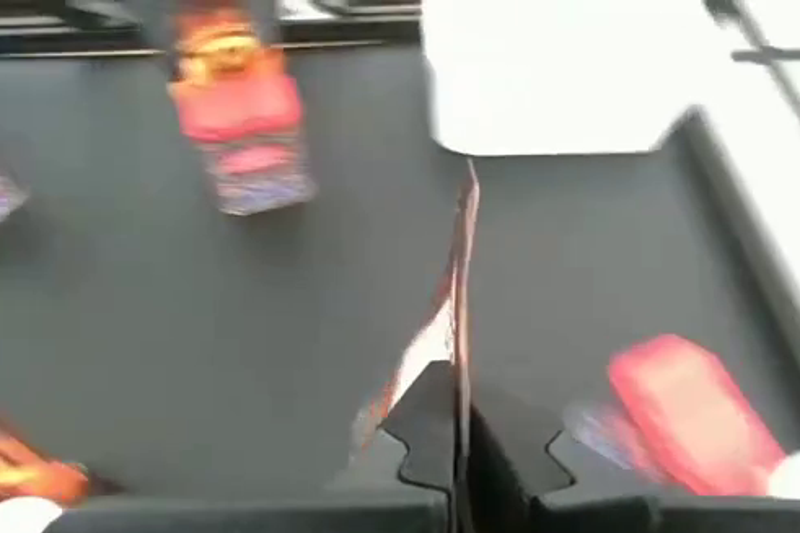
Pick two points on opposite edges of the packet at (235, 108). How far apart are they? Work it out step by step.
Physical size ≈ 7.4 cm
Edge pixels: (181, 122), (297, 93)
Apparent size = √((297 − 181)² + (122 − 93)²) = 120 px
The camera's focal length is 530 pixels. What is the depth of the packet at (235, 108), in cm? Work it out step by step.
Depth = focal length × physical size / apparent size = 530 × 7.4 / 120 = 32.7 cm
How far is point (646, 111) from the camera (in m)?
0.40
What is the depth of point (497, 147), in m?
0.42
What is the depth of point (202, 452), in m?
0.30
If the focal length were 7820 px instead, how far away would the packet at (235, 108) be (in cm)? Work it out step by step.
Depth = focal length × physical size / apparent size = 7820 × 7.4 / 120 = 482.2 cm
